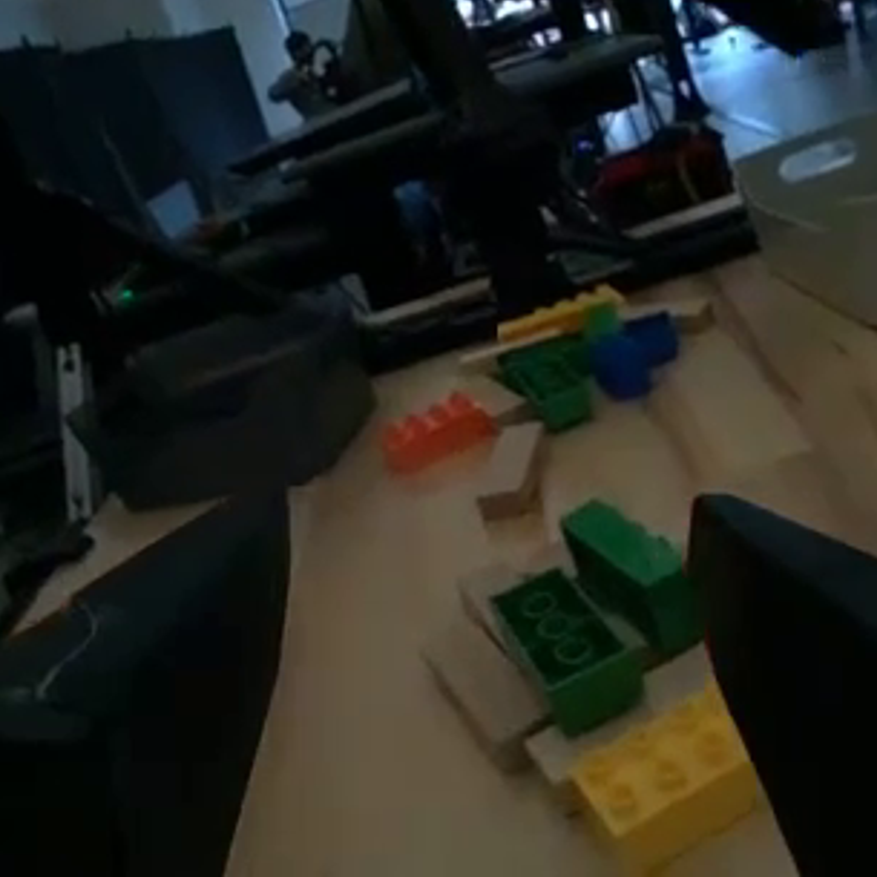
- the green brick @ 582,662 real width: 0.030 m
- which nearer the small blue block @ 651,329 or the green brick @ 582,662: The green brick
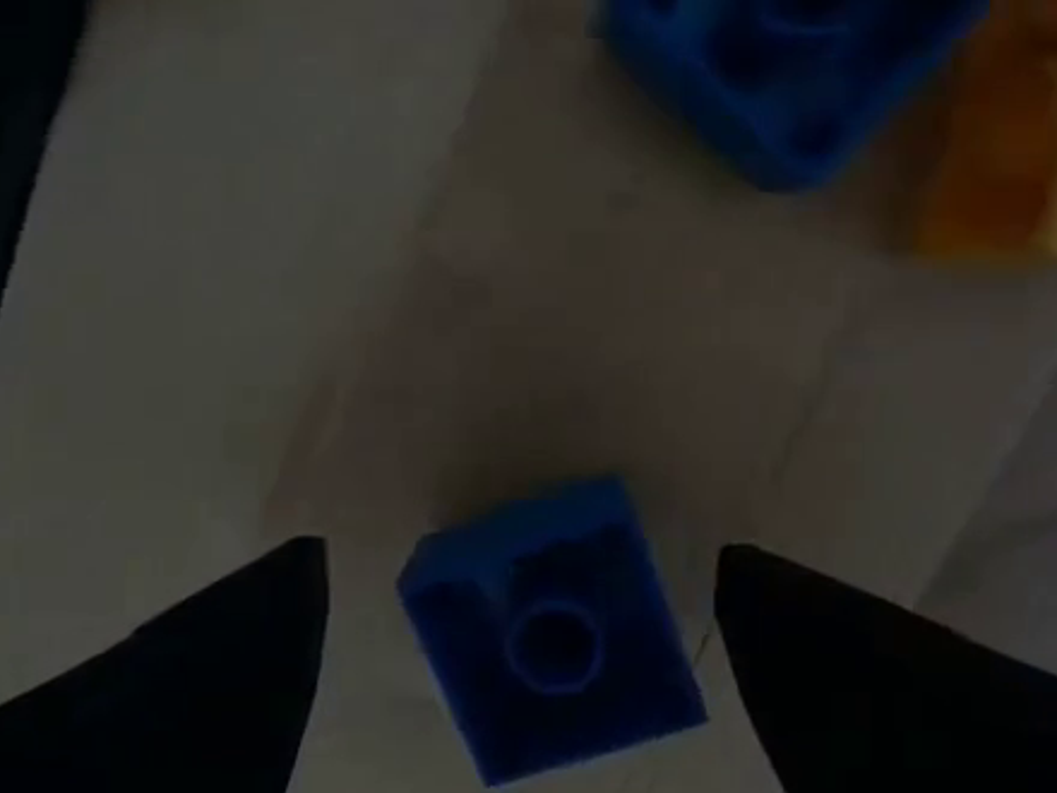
- the small blue block @ 529,587 real width: 0.032 m
